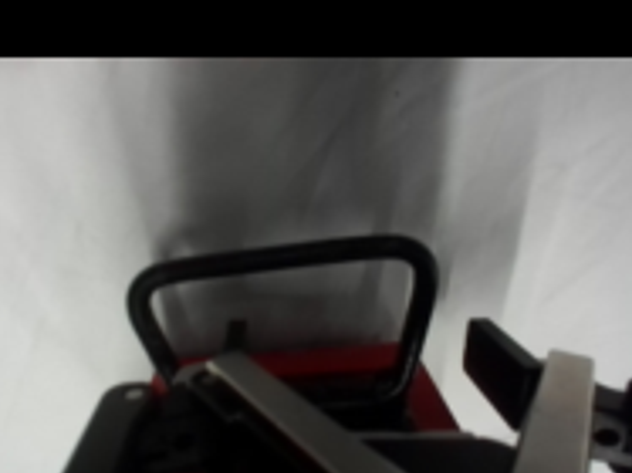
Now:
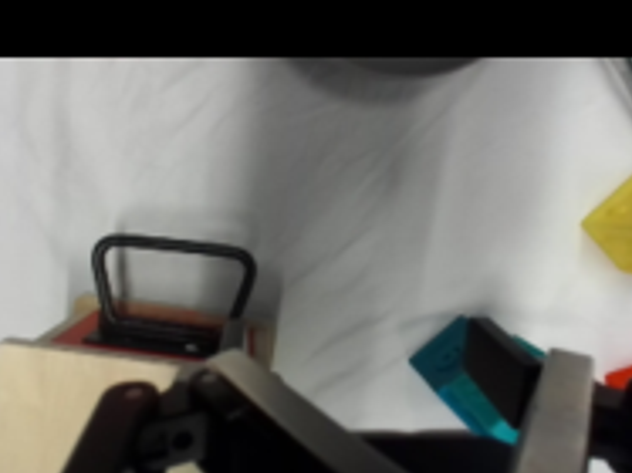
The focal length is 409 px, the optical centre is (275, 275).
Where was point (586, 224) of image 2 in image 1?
out of view
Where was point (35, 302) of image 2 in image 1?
hidden
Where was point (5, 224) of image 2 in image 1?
[16, 354]
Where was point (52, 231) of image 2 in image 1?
[88, 351]
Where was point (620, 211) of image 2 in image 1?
out of view
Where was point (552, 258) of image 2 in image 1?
out of view
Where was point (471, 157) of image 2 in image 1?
out of view
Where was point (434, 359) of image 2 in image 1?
out of view
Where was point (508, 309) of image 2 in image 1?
out of view
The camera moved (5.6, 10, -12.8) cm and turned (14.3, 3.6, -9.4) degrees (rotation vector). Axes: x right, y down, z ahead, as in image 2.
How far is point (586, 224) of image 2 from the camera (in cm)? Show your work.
In image 1: out of view, so can't triangulate
Depth by eye ≈ 31.3 cm
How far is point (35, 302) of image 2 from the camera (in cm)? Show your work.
In image 1: hidden, so can't triangulate
Depth by eye ≈ 31.5 cm
